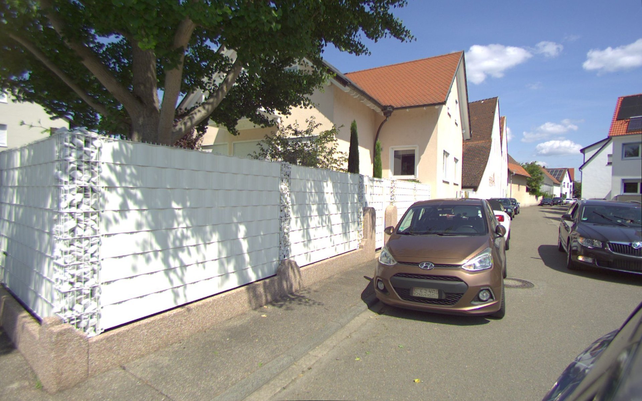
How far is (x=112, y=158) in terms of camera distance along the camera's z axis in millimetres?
2939

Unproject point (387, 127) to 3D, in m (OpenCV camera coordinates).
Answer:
(3.16, -3.01, 14.90)

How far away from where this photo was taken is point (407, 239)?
4702 millimetres

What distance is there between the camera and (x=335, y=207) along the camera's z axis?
21.4ft

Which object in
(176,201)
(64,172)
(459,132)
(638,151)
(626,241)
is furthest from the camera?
(638,151)

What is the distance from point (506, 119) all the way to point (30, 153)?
45.7m

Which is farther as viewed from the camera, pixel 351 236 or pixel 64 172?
pixel 351 236

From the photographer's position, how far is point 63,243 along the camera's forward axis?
261 centimetres

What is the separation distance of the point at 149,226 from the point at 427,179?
1249 centimetres

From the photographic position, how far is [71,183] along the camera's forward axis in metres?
2.63

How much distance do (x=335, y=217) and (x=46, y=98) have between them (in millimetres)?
5450

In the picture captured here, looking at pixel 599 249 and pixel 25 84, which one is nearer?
pixel 25 84

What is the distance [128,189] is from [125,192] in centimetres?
4

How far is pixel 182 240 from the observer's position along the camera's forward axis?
3.54m

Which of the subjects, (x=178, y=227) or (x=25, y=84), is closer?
(x=178, y=227)

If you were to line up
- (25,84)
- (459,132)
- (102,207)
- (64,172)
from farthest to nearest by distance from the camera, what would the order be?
(459,132), (25,84), (102,207), (64,172)

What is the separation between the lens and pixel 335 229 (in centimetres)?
655

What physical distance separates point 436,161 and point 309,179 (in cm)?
966

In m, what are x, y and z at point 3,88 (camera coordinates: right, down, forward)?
(-5.48, -1.83, 5.80)

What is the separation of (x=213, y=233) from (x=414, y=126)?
12.2 m

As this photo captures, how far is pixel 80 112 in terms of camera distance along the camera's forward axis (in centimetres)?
587

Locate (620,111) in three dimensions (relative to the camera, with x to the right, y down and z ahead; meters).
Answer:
(26.55, -7.17, 29.03)

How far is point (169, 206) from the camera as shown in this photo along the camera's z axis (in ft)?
11.3
